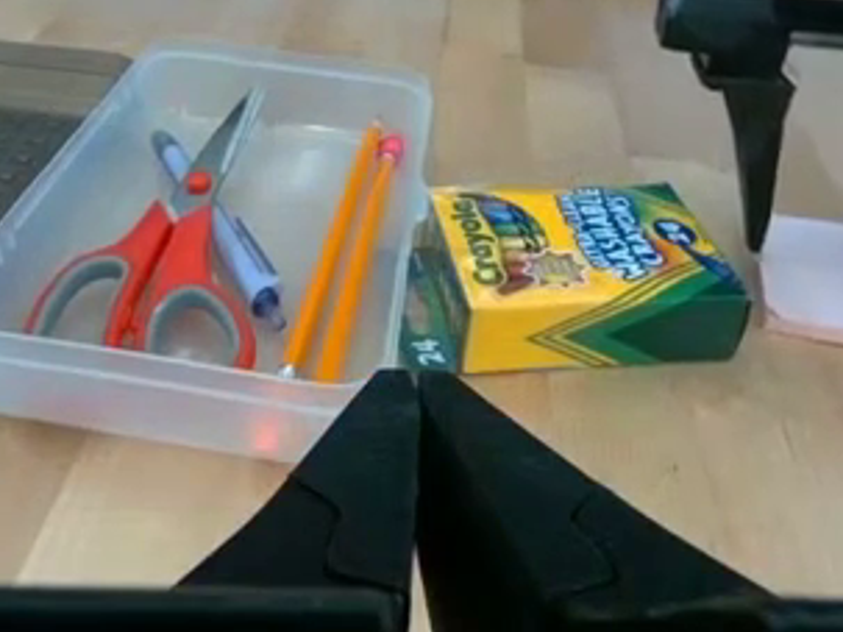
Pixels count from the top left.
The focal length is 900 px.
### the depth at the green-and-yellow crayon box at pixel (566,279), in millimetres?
301

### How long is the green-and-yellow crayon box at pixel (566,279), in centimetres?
11.1

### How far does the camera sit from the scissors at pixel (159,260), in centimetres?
32.7

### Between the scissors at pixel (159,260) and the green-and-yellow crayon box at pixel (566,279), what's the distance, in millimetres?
143

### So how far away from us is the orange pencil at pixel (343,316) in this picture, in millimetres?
306

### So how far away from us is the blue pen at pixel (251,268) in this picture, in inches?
12.4

